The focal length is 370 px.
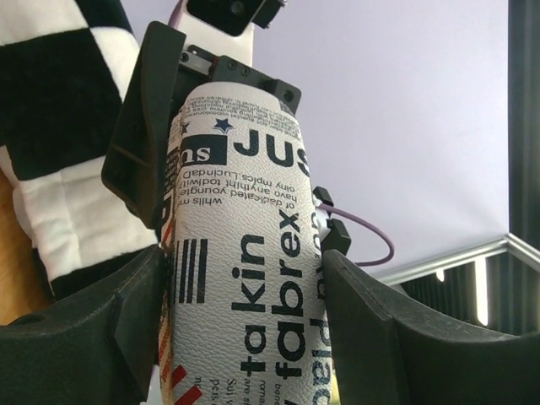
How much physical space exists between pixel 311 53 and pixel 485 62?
1.324ft

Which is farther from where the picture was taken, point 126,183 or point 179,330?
point 126,183

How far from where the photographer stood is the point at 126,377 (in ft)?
0.291

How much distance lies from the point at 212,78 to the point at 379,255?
33.39 inches

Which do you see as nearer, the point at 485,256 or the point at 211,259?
the point at 211,259

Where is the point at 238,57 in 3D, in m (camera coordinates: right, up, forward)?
(-0.022, 0.101, 0.254)

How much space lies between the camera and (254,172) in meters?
0.132

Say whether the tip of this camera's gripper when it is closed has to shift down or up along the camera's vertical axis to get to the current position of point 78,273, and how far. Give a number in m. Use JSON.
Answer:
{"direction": "down", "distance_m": 0.067}

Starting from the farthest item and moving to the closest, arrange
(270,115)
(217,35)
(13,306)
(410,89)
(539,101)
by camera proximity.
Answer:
(539,101) → (410,89) → (13,306) → (217,35) → (270,115)

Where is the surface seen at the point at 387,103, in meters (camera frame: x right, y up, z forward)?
(0.263, 0.223, 0.833)

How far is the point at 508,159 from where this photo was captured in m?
0.946

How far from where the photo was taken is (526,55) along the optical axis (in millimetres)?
2747

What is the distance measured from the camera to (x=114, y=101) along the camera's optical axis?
453 millimetres

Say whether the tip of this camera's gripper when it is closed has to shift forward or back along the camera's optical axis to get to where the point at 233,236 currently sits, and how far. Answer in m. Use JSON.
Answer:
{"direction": "back", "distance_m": 0.030}

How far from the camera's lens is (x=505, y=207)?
3.265ft

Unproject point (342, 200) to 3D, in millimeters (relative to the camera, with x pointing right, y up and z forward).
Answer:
(177, 5, 906)

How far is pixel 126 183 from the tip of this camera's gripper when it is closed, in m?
0.101

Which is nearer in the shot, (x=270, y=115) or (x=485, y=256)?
(x=270, y=115)

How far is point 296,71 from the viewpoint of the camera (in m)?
0.771

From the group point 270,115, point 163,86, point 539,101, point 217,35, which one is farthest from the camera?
point 539,101

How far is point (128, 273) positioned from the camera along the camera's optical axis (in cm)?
10.6

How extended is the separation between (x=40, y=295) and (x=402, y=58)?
2.639ft

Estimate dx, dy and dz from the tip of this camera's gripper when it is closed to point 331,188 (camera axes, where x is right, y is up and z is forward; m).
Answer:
(0.154, 0.053, 0.740)

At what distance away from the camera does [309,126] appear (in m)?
0.822

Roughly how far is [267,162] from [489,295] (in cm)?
404.9

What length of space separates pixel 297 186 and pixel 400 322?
0.076 metres

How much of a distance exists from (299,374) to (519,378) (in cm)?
7.4
